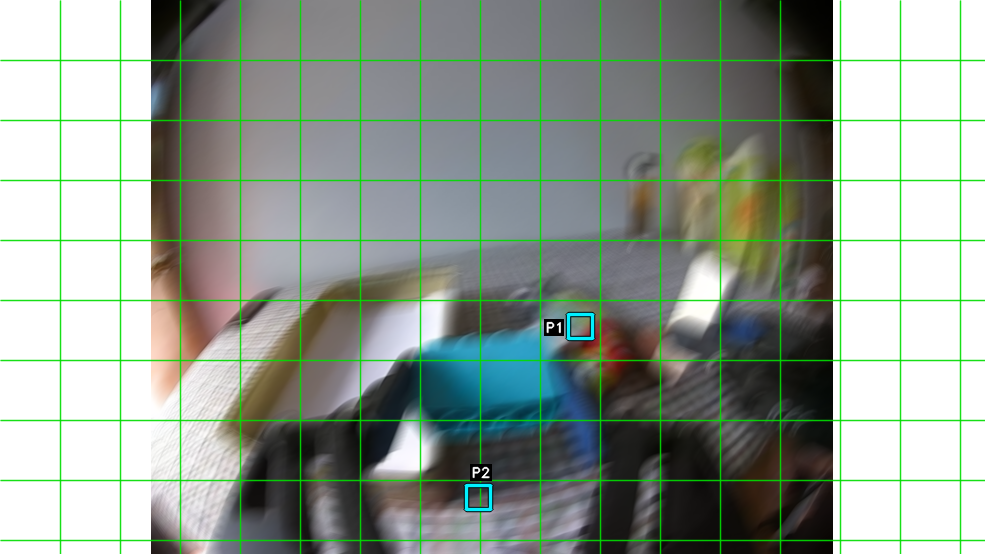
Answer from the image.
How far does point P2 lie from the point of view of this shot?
13.0 cm
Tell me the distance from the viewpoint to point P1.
25.1 cm
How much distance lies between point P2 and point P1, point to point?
18.6 cm
